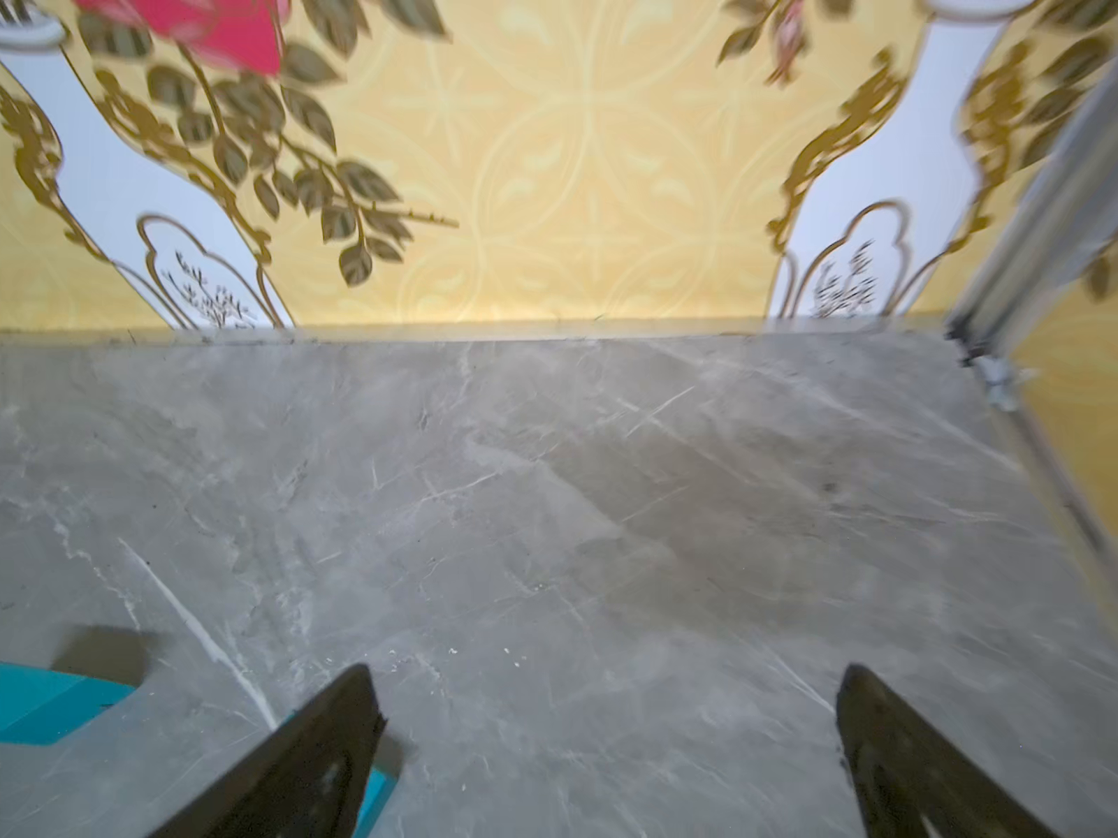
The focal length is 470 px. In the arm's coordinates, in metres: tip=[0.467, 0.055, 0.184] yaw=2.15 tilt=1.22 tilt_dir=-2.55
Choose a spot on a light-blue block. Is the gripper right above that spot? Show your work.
Light-blue block: at (40, 702)
Going straight down, the gripper lands at: (603, 800)
Gap right in the picture ≈ -0.265 m
Gap up in the picture ≈ 0.029 m
Picture right, in the arm's axes = (cos(yaw), sin(yaw)) = (cos(2.15), sin(2.15)) = (-0.547, 0.837)
Picture up, in the arm's axes = (-sin(yaw), cos(yaw)) = (-0.837, -0.547)
Move = gap right × picture right + gap up × picture up = -0.265 × (-0.547, 0.837) + 0.029 × (-0.837, -0.547) = (0.121, -0.238) m
Goal = tip + move = (0.467, 0.055) + (0.121, -0.238) = (0.588, -0.183) m
Distance to move = √(0.121² + (-0.238)²) = 0.267 m
Lined up (within 0.02 m)? 0.267 ≥ 0.02, so no
